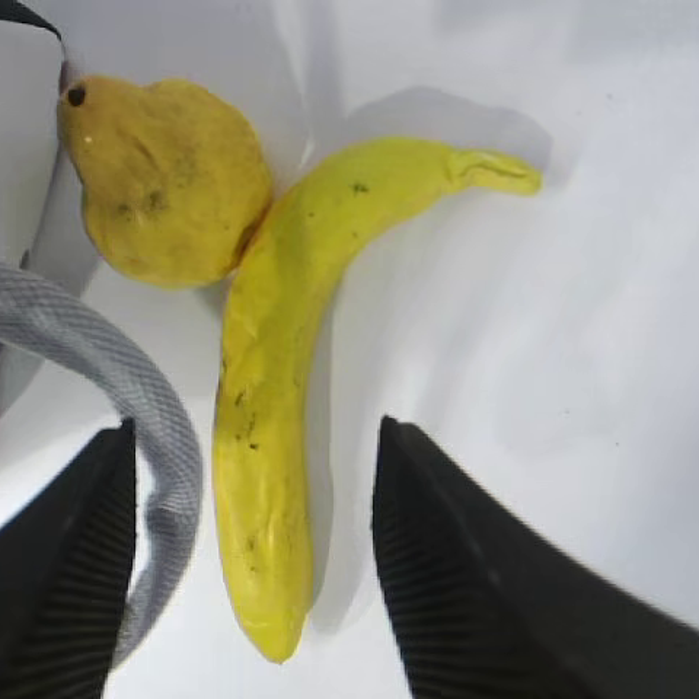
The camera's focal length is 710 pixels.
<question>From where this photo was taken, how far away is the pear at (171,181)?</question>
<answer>22.9 centimetres</answer>
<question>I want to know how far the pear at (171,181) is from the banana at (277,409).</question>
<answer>8.3 centimetres</answer>
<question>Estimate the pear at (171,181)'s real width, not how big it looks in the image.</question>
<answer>6.4 centimetres</answer>
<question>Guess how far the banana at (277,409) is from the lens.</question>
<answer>24.1 centimetres</answer>
